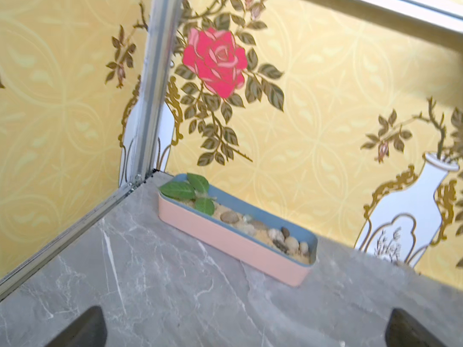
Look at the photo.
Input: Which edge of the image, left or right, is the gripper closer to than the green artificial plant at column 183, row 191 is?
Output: Right
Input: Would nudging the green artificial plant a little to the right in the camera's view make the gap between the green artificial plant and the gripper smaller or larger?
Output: Smaller
